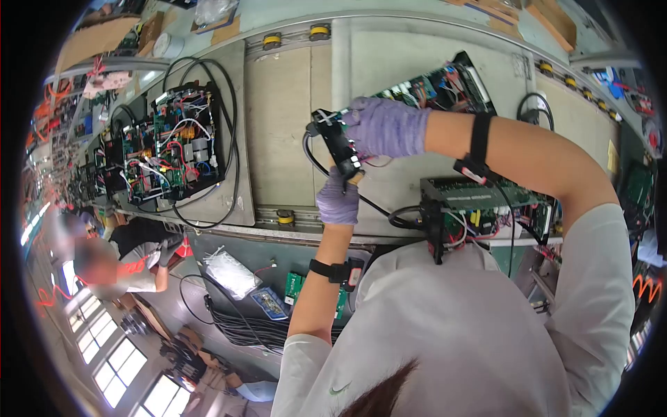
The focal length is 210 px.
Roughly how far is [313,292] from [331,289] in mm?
34

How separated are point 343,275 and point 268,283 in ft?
1.522

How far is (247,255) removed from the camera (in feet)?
2.296

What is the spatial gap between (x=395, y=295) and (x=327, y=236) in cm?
16.7

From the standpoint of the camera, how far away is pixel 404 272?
350 mm

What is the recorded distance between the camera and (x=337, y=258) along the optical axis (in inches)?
14.96

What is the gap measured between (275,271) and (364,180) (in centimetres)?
44.5

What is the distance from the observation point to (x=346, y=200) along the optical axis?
370mm

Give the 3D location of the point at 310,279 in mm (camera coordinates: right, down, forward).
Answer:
(-64, 131, 373)

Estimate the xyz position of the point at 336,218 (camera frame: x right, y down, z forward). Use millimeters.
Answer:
(-15, 18, 370)

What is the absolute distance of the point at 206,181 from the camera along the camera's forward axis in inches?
21.78

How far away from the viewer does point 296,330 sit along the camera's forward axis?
13.17 inches

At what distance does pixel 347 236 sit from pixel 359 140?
0.178 meters

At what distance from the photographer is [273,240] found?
0.657m

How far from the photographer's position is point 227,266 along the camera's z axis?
0.735 m

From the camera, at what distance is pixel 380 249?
1.930 ft

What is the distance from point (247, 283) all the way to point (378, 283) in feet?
2.027

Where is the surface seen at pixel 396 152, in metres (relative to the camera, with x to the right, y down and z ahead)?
(0.068, -0.075, 0.279)
